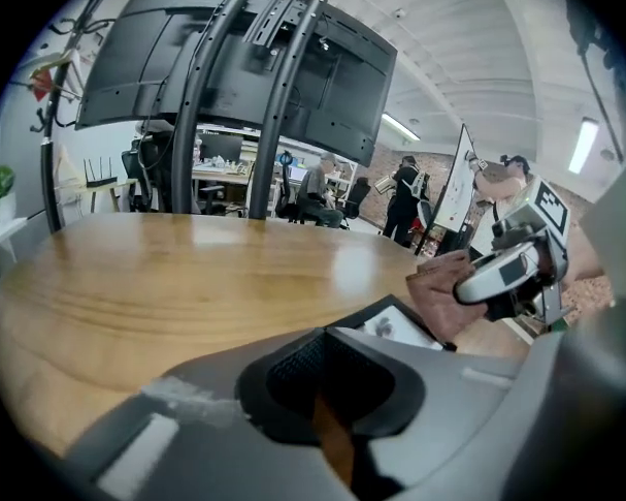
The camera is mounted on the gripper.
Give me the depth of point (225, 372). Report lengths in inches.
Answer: 2.0 inches.
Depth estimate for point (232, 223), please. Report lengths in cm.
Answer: 33.3 centimeters.
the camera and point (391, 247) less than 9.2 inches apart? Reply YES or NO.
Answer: NO.
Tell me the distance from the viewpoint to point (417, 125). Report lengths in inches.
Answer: 92.5 inches.
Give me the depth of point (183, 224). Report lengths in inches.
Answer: 10.7 inches.
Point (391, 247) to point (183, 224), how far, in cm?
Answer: 54.8 centimeters.
